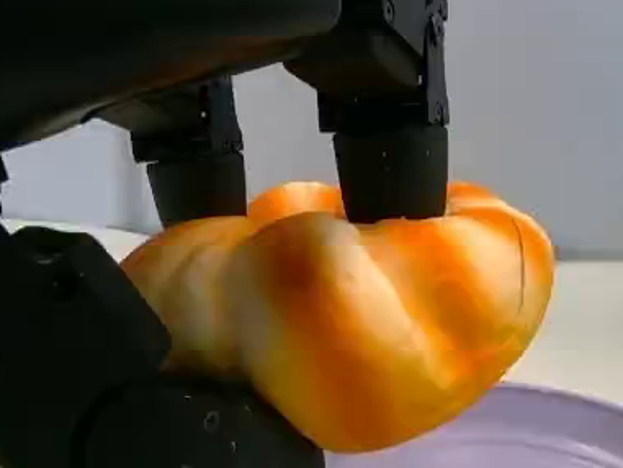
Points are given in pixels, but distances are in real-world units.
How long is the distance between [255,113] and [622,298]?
0.255 meters

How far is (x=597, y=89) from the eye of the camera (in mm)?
381

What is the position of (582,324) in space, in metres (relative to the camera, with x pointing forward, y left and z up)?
(0.358, -0.153, -0.052)

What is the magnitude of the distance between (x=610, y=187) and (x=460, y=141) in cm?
10.6

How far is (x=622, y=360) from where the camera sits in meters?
0.325

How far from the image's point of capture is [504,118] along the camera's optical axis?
1.295 ft

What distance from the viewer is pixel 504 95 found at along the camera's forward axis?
1.272 ft

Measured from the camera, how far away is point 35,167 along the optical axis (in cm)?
45.8

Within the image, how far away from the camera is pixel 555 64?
37.6 cm

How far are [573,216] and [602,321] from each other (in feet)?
0.285

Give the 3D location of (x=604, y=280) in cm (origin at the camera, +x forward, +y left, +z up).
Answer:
(41.1, -19.1, -3.1)

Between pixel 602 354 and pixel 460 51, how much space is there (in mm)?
189

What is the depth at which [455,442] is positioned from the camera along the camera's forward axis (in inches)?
9.84

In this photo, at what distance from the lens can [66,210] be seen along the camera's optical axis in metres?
0.473

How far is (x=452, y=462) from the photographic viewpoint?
243mm

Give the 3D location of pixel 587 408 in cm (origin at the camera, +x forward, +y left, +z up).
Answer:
(24.0, -10.4, -6.6)
